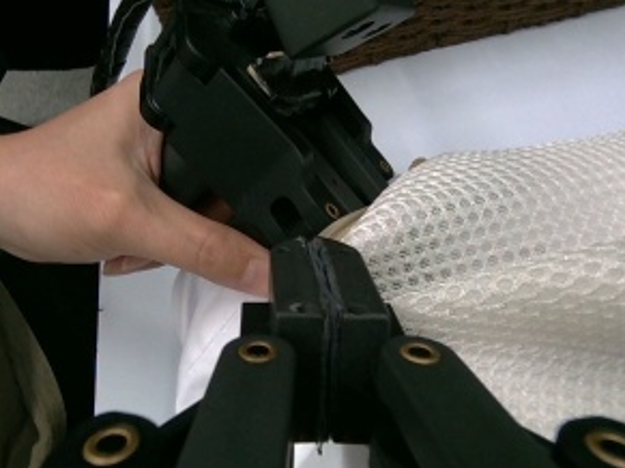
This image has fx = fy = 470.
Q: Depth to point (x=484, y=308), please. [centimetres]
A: Somewhere near 11.4 cm.
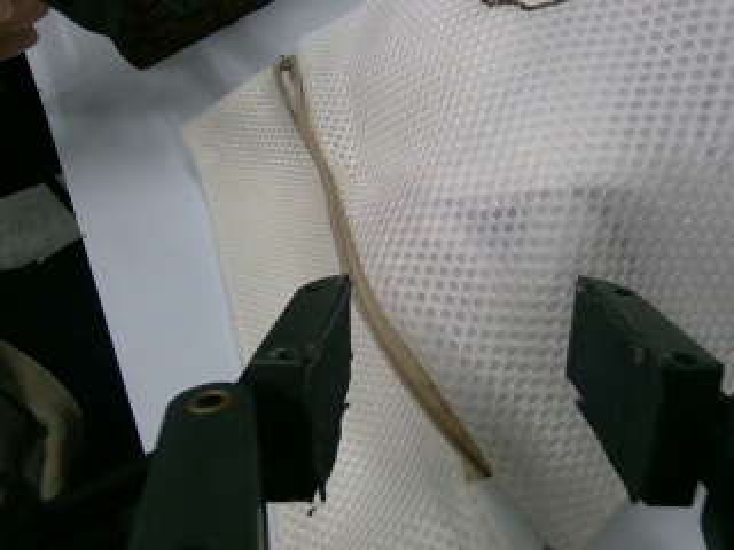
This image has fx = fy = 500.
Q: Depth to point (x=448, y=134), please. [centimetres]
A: Somewhere near 15.1 cm.
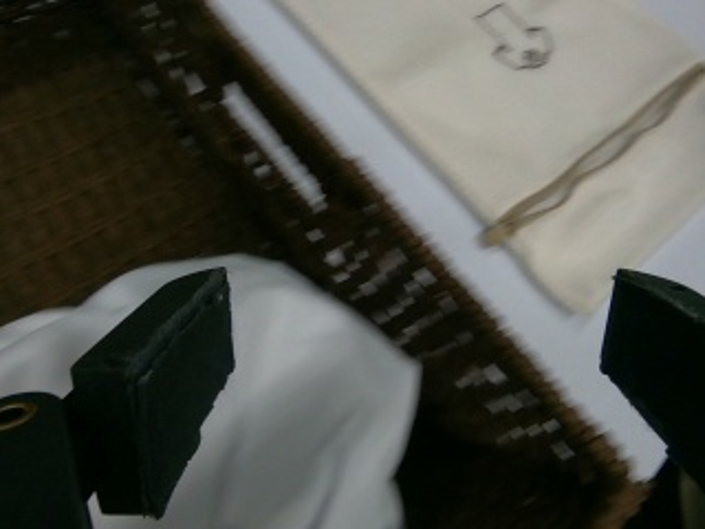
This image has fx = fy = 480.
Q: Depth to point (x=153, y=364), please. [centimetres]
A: Somewhere near 6.9 cm.
